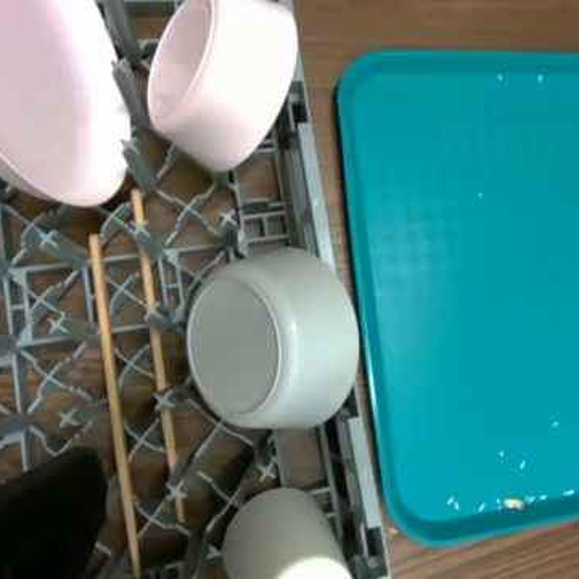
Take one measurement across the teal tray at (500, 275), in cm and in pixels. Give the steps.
Real size ≈ 41.3 cm
Edges: (485, 52), (552, 524)
Apparent size = √((552 − 485)² + (524 − 52)²) = 477 px
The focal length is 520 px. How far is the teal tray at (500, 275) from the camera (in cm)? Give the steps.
Depth = focal length × real size ÷ apparent size = 520 × 41.3 ÷ 477 = 45.0 cm
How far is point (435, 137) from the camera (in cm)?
46.0
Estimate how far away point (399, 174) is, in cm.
44.8
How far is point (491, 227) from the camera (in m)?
0.46
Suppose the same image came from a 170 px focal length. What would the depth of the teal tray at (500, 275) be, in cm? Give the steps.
Depth = focal length × real size ÷ apparent size = 170 × 41.3 ÷ 477 = 14.7 cm
